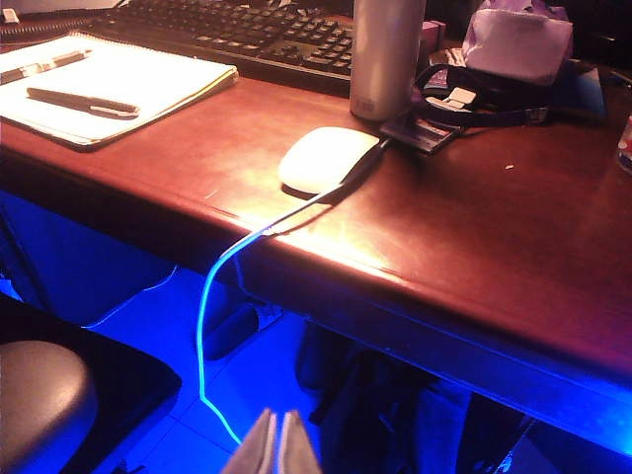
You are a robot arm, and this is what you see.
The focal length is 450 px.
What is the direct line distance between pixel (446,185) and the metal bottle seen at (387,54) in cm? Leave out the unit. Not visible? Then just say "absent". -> 14.6
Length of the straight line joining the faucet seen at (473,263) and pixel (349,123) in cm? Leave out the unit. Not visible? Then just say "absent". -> absent
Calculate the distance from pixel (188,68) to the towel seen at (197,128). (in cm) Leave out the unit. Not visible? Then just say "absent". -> absent
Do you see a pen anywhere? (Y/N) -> Y
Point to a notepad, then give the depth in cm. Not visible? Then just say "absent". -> (110,83), 51.4 cm
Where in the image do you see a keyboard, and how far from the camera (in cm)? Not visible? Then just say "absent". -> (248,34), 60.5 cm
